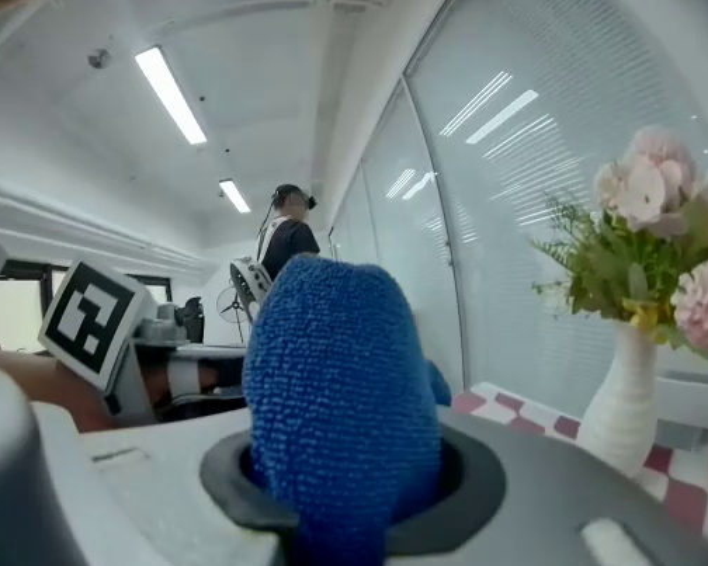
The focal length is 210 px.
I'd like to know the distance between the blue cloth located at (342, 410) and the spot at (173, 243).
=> approx. 14.4 feet
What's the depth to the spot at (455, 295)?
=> approx. 3.5 feet
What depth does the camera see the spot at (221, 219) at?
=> approx. 13.3 feet
